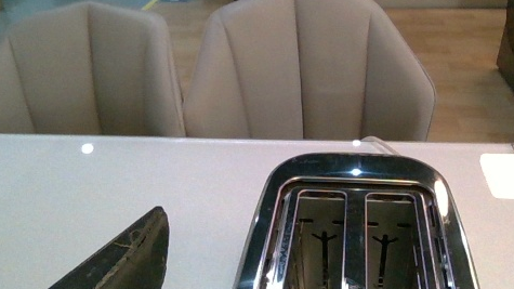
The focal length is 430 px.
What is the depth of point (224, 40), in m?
0.85
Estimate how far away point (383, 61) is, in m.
0.89
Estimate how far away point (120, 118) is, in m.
0.88
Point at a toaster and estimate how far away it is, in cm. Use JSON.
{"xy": [358, 279], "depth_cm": 27.5}
